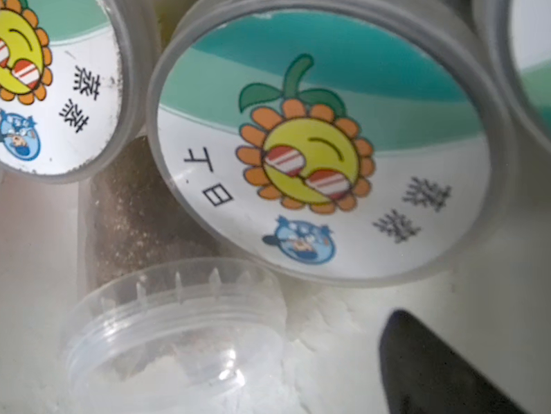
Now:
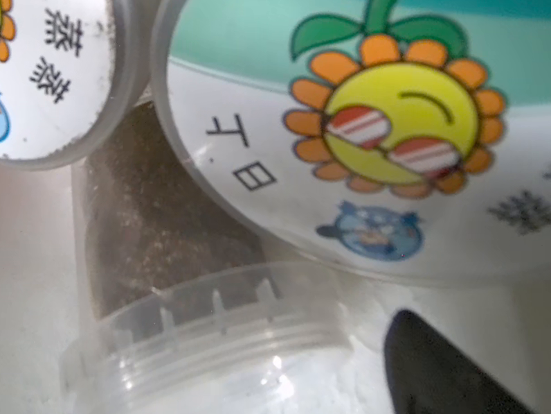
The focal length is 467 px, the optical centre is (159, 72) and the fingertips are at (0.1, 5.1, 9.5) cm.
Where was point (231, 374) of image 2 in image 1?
[193, 345]
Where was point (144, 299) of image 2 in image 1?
[124, 276]
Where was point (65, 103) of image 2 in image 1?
[83, 133]
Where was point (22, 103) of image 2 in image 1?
[51, 131]
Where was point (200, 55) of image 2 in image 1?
[180, 104]
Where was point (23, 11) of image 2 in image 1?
[59, 66]
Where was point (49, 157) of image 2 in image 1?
[68, 173]
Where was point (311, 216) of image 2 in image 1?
[258, 227]
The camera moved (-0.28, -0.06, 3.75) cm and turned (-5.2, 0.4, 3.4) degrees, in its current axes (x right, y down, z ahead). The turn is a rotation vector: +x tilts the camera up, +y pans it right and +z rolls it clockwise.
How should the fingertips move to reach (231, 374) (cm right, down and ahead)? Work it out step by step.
Match in image 1: (193, 345)
Lens distortion: small
With the camera's turn undone = (193, 345) rotated by (5.2, -0.4, -3.4) degrees = (202, 289)
Disparity in y = 289 - 374 = -85 px
Pixels from centre = 289 - 72 = 217 px
Depth = (focal length · move down - pixels from centre · move ahead) / disparity = (467 · (-0.06) - 217 · 3.75) / (-85) = (-28.02 - 813.75) / (-85) = -841.77 / (-85) = 9.9 cm
Right of the camera ≈ 1.5 cm
Down from the camera ≈ 6.0 cm
Offset = (right, down, depth) - fingertips = (1.5, 6.0, 9.9) - (0.1, 5.1, 9.5) = (1.4, 0.9, 0.4) cm
Between the fingers? yes
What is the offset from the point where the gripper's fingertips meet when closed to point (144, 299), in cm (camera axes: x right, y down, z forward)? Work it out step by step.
Match in image 1: (124, 276)
Lens distortion: small
With the camera's turn undone = (124, 276) rotated by (5.2, -0.4, -3.4) degrees = (133, 229)
Disparity in y = 229 - 299 = -70 px
Pixels from centre = 229 - 72 = 157 px
Depth = (focal length · move down - pixels from centre · move ahead) / disparity = (467 · (-0.06) - 157 · 3.75) / (-70) = (-28.02 - 588.75) / (-70) = -616.77 / (-70) = 8.8 cm
Right of the camera ≈ -0.3 cm
Down from the camera ≈ 4.0 cm
Offset = (right, down, depth) - fingertips = (-0.3, 4.0, 8.8) - (0.1, 5.1, 9.5) = (-0.4, -1.1, -0.7) cm
Between the fingers? maybe
